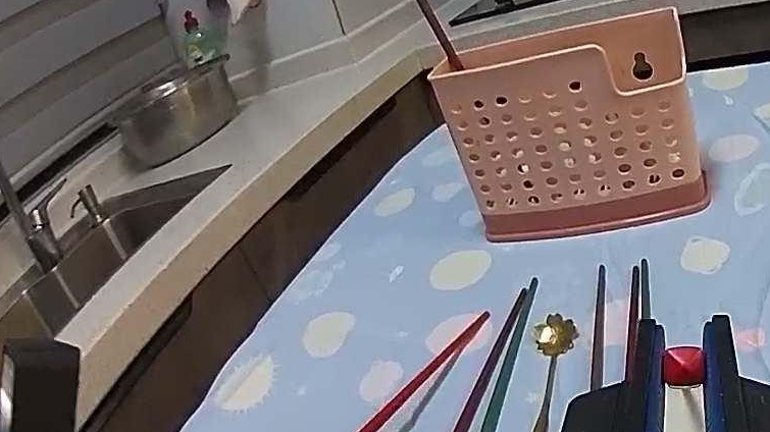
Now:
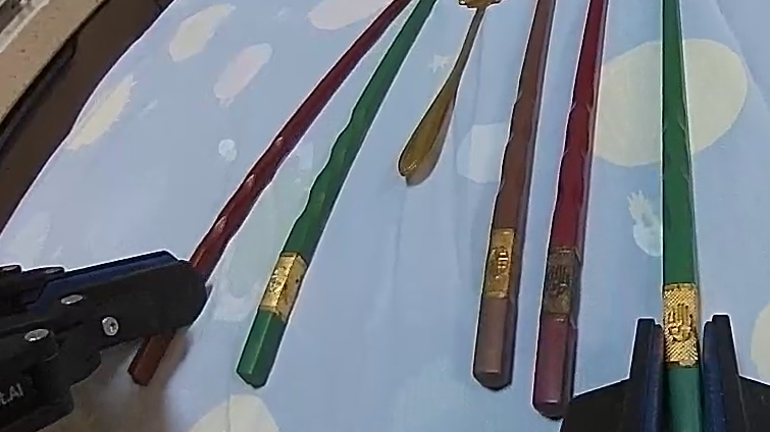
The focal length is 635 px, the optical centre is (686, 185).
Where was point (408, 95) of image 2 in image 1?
[516, 420]
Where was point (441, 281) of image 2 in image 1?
out of view
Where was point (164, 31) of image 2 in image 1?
[288, 321]
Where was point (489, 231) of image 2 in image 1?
out of view
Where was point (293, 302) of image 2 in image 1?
out of view
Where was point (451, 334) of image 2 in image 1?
out of view
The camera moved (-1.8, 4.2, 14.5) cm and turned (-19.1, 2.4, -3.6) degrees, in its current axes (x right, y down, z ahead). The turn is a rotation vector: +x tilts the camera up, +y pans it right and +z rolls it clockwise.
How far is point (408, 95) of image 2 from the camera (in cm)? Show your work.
Same point in image 1: (516, 420)
Lens distortion: too large to triangulate
Depth ≈ 20.1 cm
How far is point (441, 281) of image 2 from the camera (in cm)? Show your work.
Same point in image 1: out of view, so can't triangulate
Depth ≈ 14.8 cm
